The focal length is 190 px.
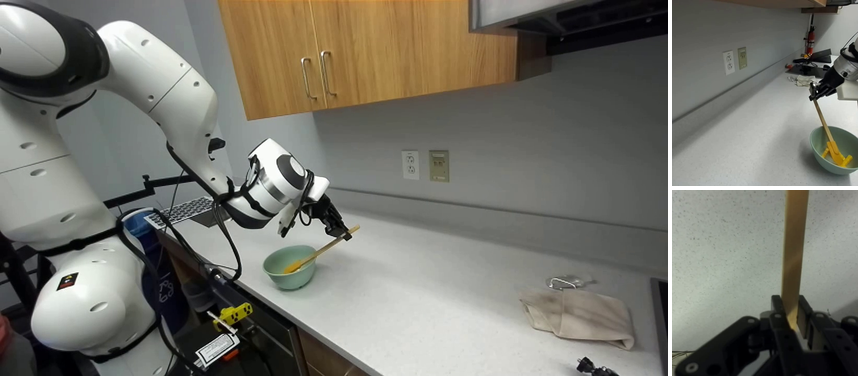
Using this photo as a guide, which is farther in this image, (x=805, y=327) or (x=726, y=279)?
(x=726, y=279)

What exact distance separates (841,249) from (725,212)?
221 mm

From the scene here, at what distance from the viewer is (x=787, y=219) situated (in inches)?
5.09

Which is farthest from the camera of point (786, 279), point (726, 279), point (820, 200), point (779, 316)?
point (726, 279)

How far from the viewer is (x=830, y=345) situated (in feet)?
0.315

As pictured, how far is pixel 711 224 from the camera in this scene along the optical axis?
25.6 centimetres

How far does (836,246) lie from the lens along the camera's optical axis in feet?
1.136

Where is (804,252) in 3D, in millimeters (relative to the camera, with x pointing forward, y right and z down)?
(340, 70, -54)

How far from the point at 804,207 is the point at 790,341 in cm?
8.5

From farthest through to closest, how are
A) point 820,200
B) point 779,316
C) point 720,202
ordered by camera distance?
1. point 820,200
2. point 720,202
3. point 779,316

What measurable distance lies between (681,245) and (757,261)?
126 mm

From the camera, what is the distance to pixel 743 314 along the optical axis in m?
0.448

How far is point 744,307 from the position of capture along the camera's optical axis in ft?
1.393

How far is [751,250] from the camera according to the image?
30.7 centimetres

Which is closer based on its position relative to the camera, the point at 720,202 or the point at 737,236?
the point at 720,202

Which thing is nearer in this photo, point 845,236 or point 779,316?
point 779,316

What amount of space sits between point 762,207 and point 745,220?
28 millimetres

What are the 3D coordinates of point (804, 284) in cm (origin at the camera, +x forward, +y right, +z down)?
(41.4, 8.5, 0.4)

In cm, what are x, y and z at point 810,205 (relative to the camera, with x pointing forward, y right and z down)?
(27.2, 6.3, -10.9)

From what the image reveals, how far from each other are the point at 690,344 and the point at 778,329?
47.1 centimetres

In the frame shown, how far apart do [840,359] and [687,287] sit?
306 millimetres

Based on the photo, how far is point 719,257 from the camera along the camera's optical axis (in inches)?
11.91

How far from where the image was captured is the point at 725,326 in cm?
47.4
